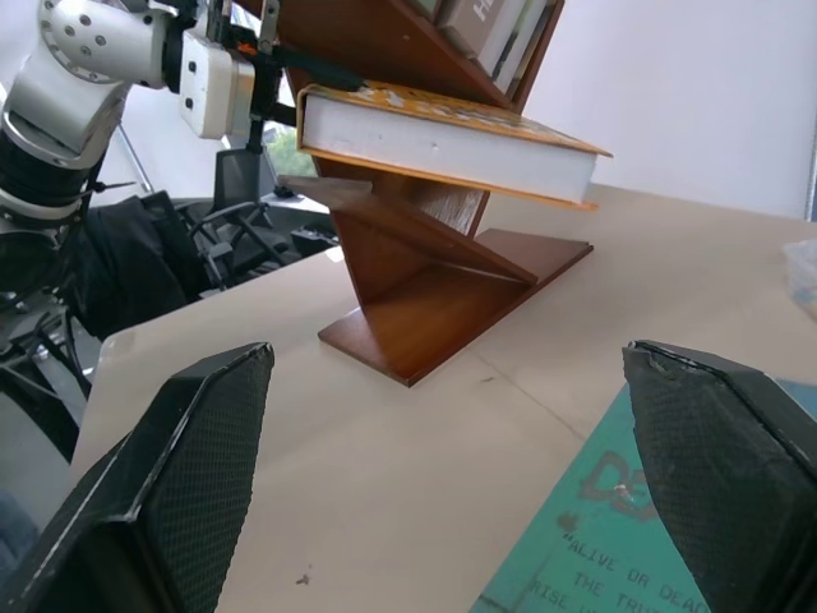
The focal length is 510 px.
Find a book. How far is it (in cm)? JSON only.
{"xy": [392, 128], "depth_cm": 31.6}
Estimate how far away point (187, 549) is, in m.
0.063
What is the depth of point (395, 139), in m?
0.319
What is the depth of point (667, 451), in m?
0.083
